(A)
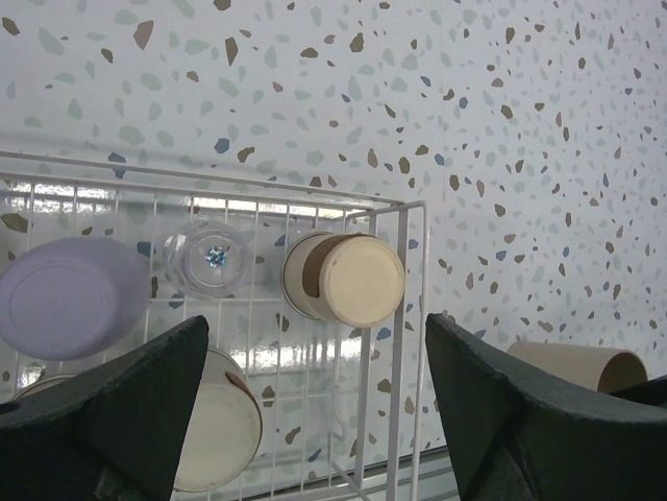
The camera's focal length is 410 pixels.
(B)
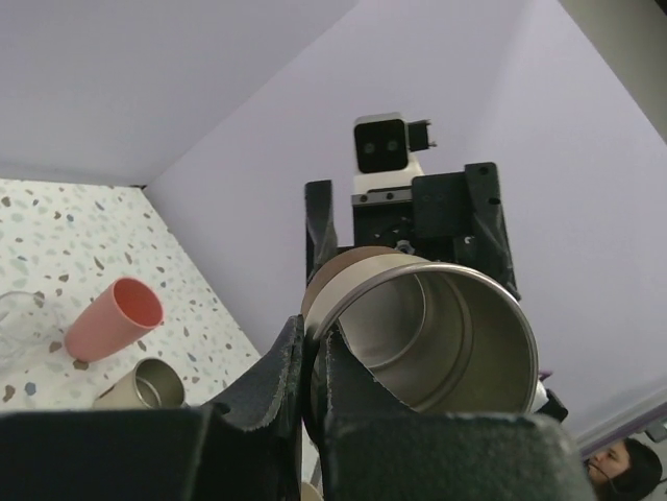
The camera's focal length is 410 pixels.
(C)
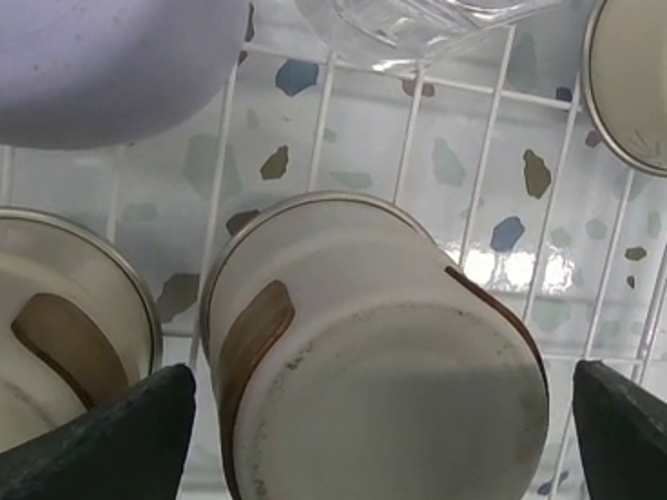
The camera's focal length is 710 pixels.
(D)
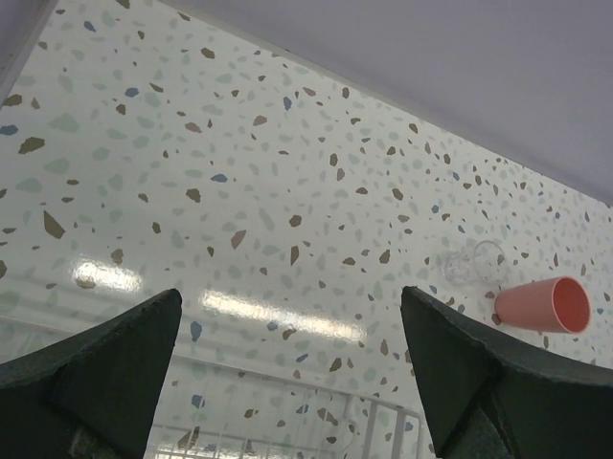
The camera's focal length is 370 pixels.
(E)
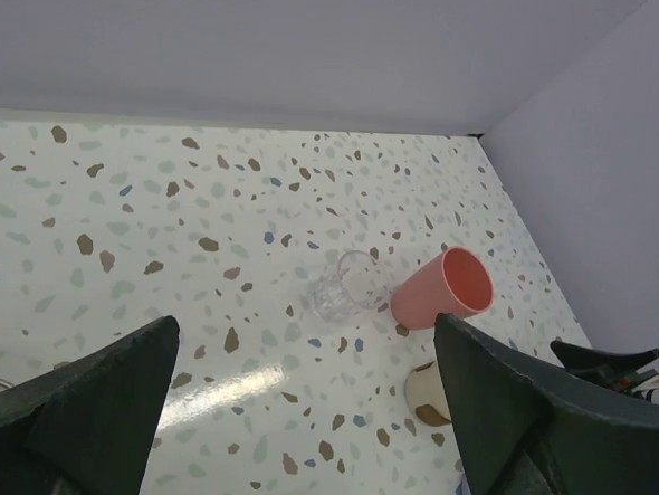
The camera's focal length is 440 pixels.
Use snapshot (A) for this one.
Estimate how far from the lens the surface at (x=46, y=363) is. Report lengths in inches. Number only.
12.3
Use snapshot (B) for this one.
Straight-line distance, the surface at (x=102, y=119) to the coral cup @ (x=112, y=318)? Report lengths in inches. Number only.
14.1
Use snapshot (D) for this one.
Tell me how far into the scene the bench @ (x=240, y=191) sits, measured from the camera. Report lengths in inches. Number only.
18.5
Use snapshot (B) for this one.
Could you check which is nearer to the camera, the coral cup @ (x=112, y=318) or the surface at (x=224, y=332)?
coral cup @ (x=112, y=318)
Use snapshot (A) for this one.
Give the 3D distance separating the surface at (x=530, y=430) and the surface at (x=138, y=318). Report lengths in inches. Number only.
9.9
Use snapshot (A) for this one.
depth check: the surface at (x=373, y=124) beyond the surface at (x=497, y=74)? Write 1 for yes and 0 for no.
0
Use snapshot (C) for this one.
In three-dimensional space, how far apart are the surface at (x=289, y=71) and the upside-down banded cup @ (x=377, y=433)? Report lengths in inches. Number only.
5.9
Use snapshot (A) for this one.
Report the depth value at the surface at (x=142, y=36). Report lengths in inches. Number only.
13.6
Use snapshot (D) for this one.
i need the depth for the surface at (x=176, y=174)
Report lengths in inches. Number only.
17.4
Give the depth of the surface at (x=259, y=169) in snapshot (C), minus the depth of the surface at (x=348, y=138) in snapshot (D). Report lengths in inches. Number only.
-11.9
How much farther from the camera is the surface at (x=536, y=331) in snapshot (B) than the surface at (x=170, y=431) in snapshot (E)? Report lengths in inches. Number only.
19.7
